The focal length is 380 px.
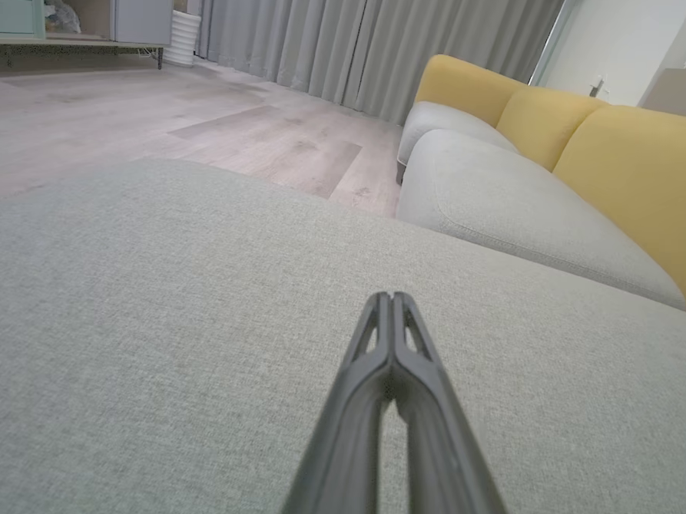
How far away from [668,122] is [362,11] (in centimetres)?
290.6

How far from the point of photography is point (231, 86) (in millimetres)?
2841

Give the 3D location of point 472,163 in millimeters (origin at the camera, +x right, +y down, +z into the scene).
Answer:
(343, -251, 972)

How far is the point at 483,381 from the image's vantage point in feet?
0.77

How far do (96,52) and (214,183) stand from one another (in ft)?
9.47

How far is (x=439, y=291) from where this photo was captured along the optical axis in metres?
0.32

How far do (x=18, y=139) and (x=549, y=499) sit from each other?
1.60 meters

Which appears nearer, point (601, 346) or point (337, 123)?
point (601, 346)

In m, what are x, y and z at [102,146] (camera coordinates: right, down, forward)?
(-0.799, -0.370, 1.346)

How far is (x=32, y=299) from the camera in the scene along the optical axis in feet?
0.74

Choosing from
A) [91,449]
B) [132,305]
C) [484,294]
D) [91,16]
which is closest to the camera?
[91,449]

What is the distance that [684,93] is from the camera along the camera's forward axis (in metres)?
1.27

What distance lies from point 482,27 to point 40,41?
298.0 centimetres

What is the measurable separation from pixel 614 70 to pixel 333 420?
2.48 metres

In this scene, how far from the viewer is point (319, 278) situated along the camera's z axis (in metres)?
0.30

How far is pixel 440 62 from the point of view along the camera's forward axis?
2584mm

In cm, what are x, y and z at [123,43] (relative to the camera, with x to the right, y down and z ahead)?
(-123.1, -120.6, 226.0)

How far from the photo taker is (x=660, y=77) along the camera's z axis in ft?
4.74

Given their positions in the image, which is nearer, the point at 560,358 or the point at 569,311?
the point at 560,358

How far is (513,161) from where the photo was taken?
1.19m

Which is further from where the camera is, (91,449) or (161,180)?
(161,180)

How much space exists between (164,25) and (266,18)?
1.15 m

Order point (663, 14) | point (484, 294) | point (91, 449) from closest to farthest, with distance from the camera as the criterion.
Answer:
1. point (91, 449)
2. point (484, 294)
3. point (663, 14)
